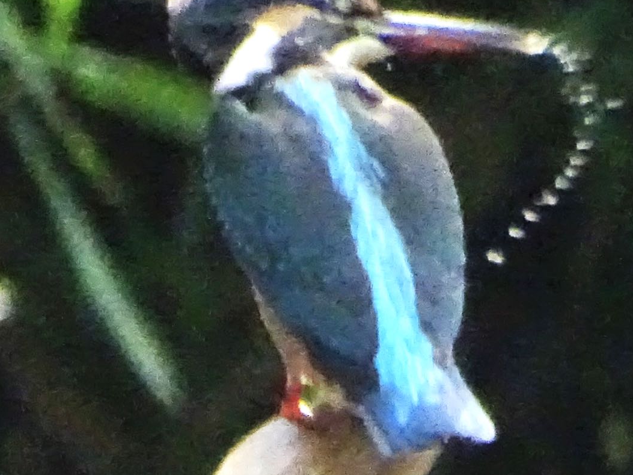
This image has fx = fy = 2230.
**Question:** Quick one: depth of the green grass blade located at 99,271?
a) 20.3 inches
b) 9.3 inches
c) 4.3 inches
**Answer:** a

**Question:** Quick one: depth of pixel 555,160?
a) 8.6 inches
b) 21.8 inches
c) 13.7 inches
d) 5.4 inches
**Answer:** b

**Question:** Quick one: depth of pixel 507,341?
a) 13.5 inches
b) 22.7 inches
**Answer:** b

